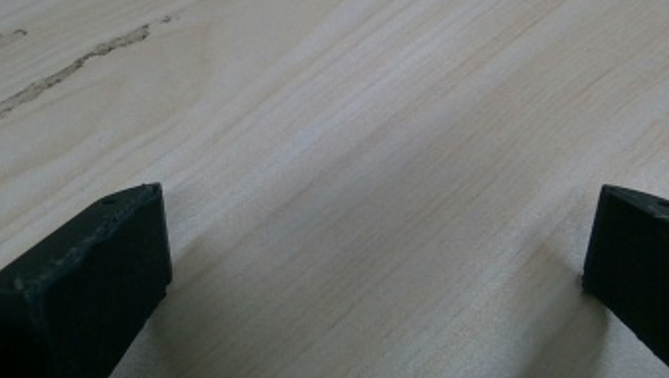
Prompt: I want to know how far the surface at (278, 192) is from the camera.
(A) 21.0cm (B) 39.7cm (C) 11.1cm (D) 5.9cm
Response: (C)

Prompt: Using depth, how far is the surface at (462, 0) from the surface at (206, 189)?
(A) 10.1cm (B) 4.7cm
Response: (A)

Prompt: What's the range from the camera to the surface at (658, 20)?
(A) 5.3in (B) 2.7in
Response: (A)

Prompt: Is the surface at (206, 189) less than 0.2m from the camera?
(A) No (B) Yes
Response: (B)

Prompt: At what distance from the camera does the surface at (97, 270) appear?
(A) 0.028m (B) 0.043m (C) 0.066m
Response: (C)

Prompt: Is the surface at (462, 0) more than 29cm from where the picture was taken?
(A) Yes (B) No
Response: (B)

